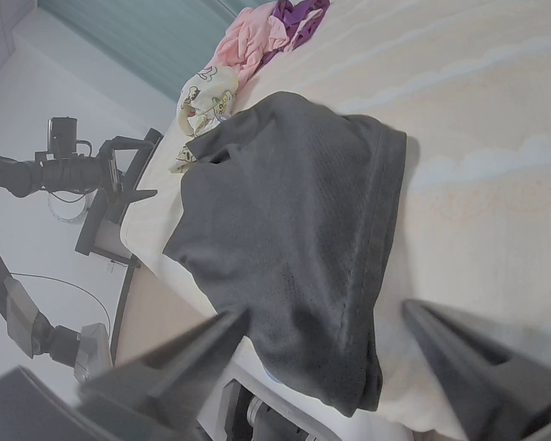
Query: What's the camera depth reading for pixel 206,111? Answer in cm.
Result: From the viewpoint of this photo, pixel 206,111 is 34.3 cm away.
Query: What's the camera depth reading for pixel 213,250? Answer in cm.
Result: From the viewpoint of this photo, pixel 213,250 is 22.7 cm away.
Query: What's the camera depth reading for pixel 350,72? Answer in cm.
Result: From the viewpoint of this photo, pixel 350,72 is 17.3 cm away.
